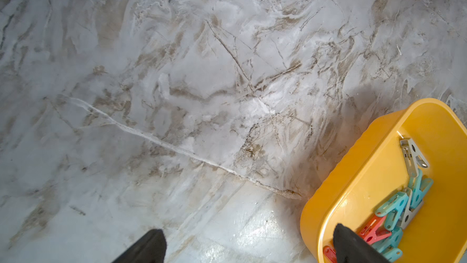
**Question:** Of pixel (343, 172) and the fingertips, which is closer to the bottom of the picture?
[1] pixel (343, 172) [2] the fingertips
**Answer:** 2

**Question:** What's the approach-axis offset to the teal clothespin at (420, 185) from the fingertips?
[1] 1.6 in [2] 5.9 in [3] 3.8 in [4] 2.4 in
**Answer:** 2

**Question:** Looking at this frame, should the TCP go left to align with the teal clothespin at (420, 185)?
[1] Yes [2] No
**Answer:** 2

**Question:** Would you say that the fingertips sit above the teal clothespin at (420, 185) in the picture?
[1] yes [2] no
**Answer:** 2

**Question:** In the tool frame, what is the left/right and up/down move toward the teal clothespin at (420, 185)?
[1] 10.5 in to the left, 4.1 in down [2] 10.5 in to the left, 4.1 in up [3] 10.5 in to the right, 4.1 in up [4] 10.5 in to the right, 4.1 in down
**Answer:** 4

